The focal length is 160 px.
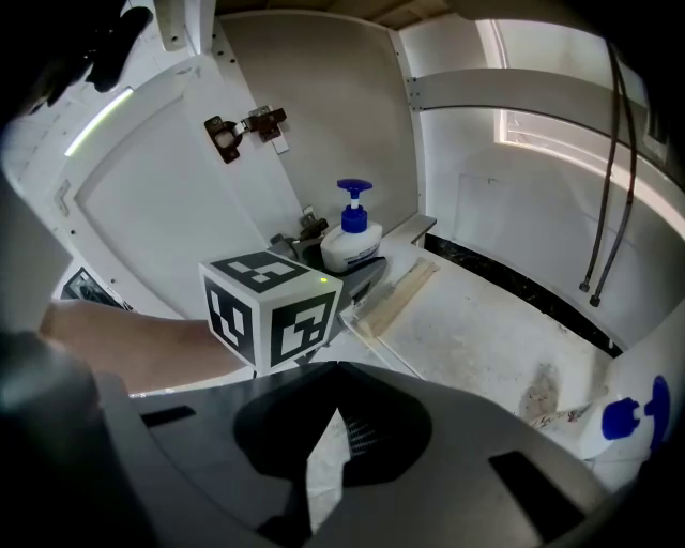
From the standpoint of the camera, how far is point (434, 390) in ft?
0.204

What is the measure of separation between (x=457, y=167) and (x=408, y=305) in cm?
40.2

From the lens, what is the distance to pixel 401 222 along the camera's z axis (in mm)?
433

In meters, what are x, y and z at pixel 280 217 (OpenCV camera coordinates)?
(-0.087, -0.092, 0.222)

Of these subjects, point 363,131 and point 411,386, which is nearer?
point 411,386

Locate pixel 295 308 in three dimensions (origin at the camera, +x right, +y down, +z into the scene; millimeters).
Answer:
(-25, 16, 89)

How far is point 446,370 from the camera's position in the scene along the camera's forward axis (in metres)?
0.179

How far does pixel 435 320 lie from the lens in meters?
0.229

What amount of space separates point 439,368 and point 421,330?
2.44 inches

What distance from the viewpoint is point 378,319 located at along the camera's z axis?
24.5cm

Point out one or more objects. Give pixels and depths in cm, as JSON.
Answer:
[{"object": "wooden strip", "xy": [396, 295], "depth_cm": 26.4}, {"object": "held bottle", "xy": [350, 245], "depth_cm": 17.5}, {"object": "stained floor", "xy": [483, 320], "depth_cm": 19.9}]

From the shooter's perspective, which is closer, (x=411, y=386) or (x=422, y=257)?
(x=411, y=386)

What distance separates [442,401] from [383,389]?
27mm

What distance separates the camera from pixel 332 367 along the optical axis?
98 mm

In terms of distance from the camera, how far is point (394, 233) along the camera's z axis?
16.02 inches

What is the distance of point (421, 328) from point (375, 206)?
0.904 feet

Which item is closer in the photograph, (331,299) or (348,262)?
(331,299)

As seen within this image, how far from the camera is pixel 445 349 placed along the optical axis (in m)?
0.197
